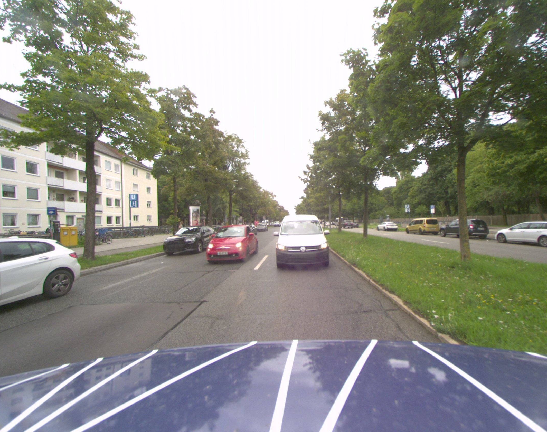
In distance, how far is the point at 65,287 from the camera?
6.06m

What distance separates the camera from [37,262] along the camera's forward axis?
5.61m

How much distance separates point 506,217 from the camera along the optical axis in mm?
31302

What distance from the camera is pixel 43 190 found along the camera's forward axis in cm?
3027

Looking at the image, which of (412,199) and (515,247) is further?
(412,199)

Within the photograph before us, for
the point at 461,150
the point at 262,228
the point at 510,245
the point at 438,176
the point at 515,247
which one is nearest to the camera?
the point at 461,150

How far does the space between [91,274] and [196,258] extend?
415 centimetres

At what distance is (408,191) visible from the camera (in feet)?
241

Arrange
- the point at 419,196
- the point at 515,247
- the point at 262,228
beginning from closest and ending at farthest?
1. the point at 515,247
2. the point at 262,228
3. the point at 419,196

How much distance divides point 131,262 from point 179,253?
209 cm

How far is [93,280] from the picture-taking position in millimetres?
8375

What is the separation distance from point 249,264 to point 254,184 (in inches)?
882

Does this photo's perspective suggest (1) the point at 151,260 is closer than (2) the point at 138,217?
Yes

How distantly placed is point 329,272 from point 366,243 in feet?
21.0

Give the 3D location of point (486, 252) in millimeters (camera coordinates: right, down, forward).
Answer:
(10184, 1745, 10100)

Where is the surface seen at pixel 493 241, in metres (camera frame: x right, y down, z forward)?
(16.49, 1.90, 15.82)

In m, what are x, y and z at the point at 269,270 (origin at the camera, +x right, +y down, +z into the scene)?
(-0.08, 1.90, 8.07)

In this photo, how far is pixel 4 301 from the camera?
4.88m

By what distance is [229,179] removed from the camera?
2360 cm

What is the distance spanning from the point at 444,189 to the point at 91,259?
6622cm

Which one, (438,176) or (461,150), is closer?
(461,150)

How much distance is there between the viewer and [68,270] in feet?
20.3

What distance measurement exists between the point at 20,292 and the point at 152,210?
50.7 metres
